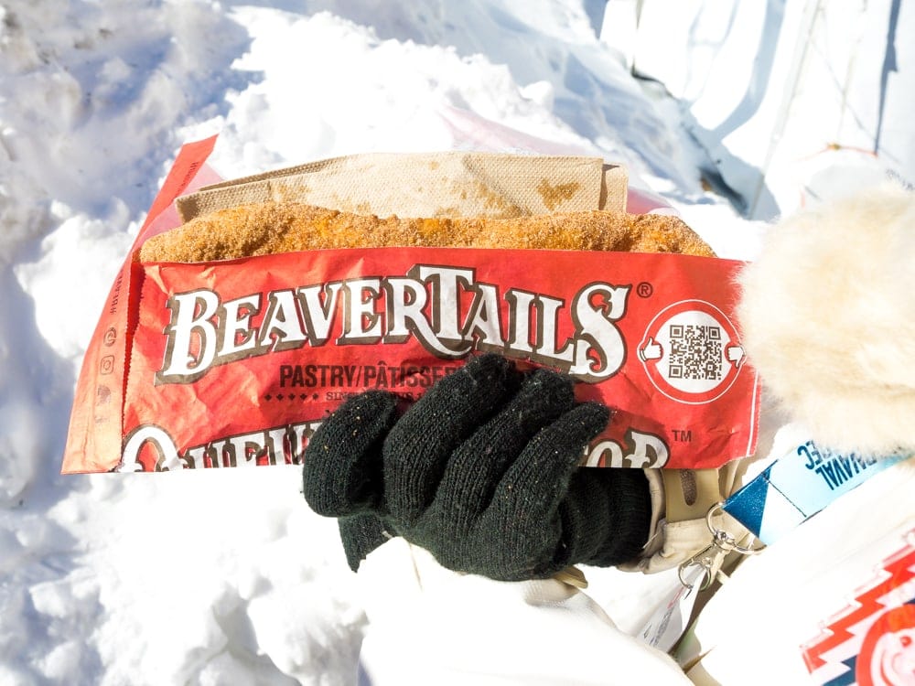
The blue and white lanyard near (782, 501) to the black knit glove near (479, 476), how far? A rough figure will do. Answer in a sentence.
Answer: From the blue and white lanyard near (782, 501) to the black knit glove near (479, 476) it is 12 cm.
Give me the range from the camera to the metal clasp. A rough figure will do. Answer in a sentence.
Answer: The metal clasp is at a depth of 38 cm.
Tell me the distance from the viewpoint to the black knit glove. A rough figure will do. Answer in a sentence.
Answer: Seen from the camera, the black knit glove lies at a depth of 34 cm.
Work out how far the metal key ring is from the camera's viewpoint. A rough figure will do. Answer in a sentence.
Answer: The camera is separated from the metal key ring by 37 cm.
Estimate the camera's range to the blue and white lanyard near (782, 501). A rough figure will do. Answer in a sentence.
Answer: The estimated depth of the blue and white lanyard near (782, 501) from the camera is 32 cm.
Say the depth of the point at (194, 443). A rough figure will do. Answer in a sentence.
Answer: The distance between the lens and the point at (194, 443) is 37 cm.
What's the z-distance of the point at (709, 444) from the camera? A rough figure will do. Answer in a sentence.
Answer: The distance from the camera to the point at (709, 444) is 38 cm.
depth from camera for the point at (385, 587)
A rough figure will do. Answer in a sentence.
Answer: The point at (385, 587) lies at roughly 38 cm from the camera.
